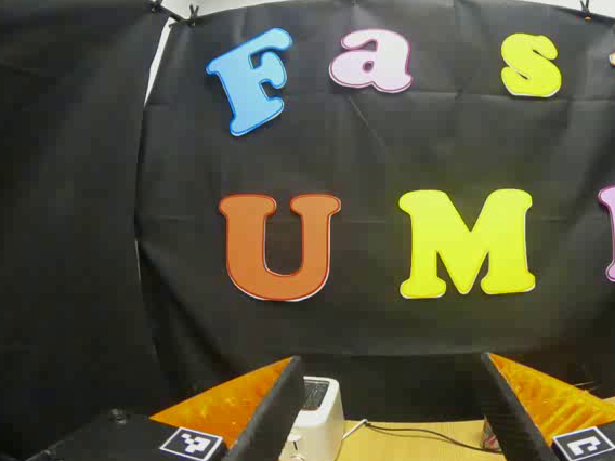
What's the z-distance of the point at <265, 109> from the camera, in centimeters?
87.3 cm

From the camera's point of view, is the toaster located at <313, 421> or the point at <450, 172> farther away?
the point at <450, 172>

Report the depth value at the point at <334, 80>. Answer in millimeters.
832 mm

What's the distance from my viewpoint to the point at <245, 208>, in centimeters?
87.3 cm

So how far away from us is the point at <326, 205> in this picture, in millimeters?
829 mm

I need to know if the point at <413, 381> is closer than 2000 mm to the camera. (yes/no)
yes

